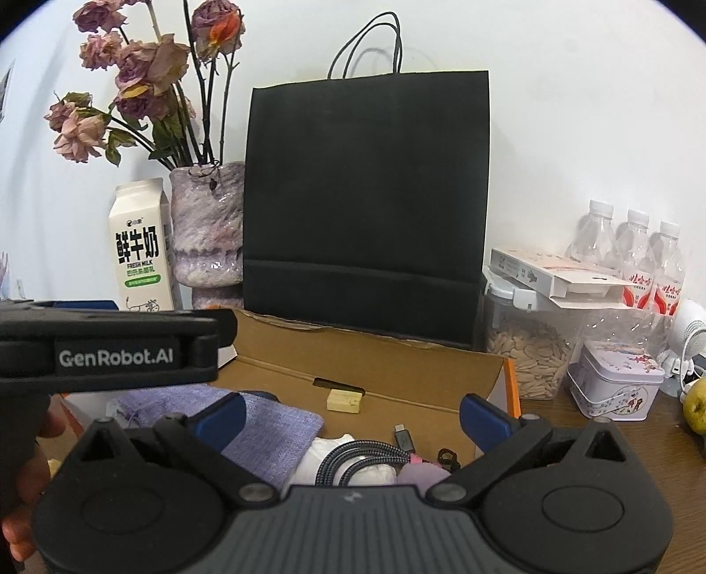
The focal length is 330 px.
i need the depth for the spot at [301, 220] Answer: About 12.5 inches.
What distance is the spot at [424, 169] from the camera at? Answer: It's roughly 10.3 inches from the lens.
What depth does the camera see the spot at [395, 117] at? Answer: 10.0 inches.
Who's closer to the camera, the spot at [82, 211] or the spot at [330, 353]? Answer: The spot at [330, 353] is nearer the lens.
